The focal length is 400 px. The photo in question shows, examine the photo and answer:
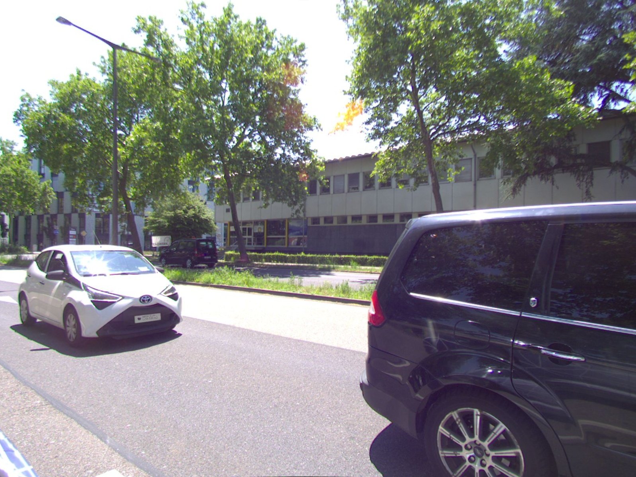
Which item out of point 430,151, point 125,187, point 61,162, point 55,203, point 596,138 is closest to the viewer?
point 430,151

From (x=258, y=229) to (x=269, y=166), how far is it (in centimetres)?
1824

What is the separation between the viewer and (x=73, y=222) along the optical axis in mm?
66364

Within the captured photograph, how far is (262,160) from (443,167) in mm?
10688

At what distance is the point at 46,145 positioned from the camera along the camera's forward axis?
27359 millimetres

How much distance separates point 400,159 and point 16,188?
178 feet

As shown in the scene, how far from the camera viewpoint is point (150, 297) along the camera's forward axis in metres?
6.48

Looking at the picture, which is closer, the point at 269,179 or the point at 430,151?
the point at 430,151

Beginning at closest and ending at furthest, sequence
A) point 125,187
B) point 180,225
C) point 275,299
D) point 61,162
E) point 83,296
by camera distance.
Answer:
point 83,296, point 275,299, point 61,162, point 125,187, point 180,225

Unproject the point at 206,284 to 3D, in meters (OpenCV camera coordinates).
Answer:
(-3.90, 1.58, 13.73)

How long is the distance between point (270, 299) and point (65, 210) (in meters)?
70.8

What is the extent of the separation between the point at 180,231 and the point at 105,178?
1058 cm

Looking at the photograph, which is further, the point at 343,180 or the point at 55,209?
the point at 55,209

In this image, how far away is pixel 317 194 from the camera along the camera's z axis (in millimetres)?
35385

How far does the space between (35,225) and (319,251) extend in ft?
208

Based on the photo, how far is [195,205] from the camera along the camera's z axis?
48215 millimetres

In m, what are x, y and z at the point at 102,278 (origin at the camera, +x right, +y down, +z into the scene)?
(-3.50, 0.62, 6.33)

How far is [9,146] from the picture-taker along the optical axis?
59.3 meters

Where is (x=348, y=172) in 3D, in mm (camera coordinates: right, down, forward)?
(2492, -5387, 33393)

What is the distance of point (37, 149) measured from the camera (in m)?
30.8

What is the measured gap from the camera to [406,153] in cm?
1954

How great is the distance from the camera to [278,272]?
22.0 metres

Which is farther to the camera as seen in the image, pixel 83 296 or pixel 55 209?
pixel 55 209
